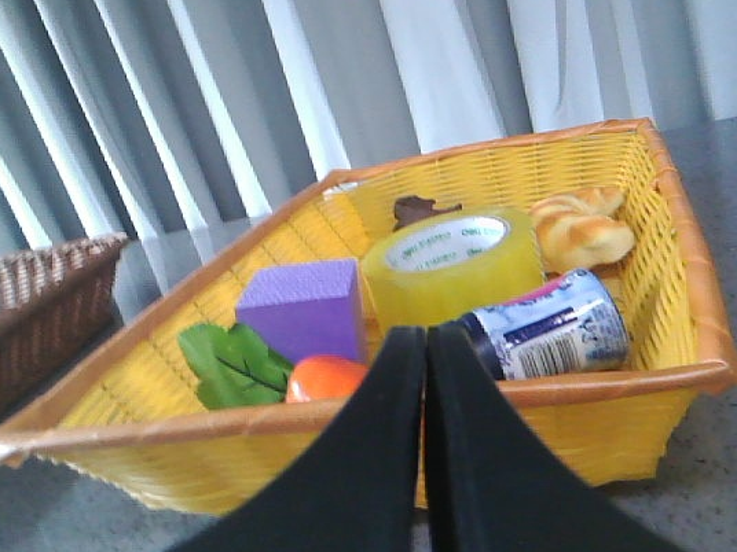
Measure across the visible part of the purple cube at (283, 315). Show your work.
Real size ≈ 6.2 cm
Edges: (238, 320), (360, 309)
Apparent size = √((360 − 238)² + (320 − 309)²) = 122 px
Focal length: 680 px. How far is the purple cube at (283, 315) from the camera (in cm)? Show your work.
Distance = focal length × real size ÷ apparent size = 680 × 6.2 ÷ 122 = 34.6 cm
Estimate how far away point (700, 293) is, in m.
0.25
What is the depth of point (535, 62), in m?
0.71
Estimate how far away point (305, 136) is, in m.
0.80
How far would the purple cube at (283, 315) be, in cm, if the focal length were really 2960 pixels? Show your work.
Distance = focal length × real size ÷ apparent size = 2960 × 6.2 ÷ 122 = 150.4 cm
